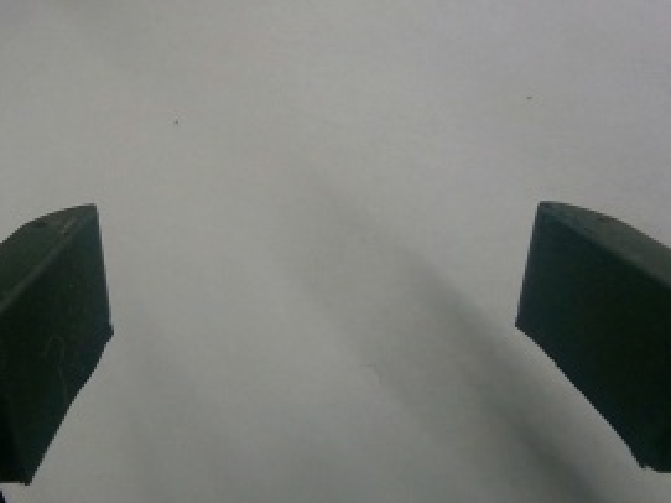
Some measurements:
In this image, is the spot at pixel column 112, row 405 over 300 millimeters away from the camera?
no

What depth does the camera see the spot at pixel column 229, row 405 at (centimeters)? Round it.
about 14 centimeters

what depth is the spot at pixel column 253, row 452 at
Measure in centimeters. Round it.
about 14 centimeters

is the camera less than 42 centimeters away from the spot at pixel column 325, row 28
yes

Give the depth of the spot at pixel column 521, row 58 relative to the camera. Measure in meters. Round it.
about 0.16 meters

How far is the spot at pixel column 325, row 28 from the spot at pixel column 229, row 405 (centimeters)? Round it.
about 13 centimeters

